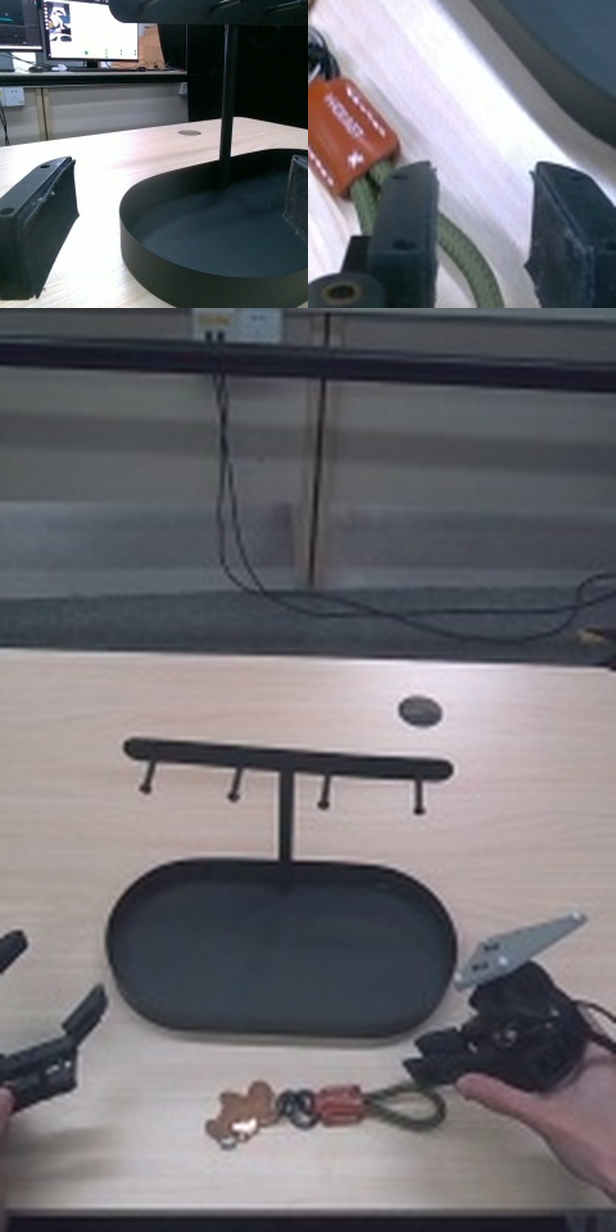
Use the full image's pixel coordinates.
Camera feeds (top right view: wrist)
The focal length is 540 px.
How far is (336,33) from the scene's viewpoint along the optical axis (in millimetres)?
182

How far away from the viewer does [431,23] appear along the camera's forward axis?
0.577 feet

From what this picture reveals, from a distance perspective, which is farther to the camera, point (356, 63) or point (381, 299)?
point (356, 63)

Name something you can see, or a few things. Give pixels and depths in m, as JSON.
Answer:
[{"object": "keychain", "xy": [346, 142], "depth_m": 0.156}]

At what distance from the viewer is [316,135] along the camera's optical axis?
0.522 ft

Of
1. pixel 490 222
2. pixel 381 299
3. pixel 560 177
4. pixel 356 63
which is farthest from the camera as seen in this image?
pixel 356 63

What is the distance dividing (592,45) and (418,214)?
9.6 centimetres

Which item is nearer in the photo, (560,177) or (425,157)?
(560,177)

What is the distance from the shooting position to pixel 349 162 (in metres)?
0.154

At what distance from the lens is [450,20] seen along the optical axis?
175mm

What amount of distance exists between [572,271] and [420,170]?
1.54 inches

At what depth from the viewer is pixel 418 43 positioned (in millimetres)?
174

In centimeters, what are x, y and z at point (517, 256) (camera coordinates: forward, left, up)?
(14.5, -1.5, -2.8)

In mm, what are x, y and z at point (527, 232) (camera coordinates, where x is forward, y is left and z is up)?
(146, -18, -21)

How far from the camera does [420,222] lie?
0.084m

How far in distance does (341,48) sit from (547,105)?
0.071 meters

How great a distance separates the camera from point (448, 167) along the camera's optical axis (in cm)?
15.7

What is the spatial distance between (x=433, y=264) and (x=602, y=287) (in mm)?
24
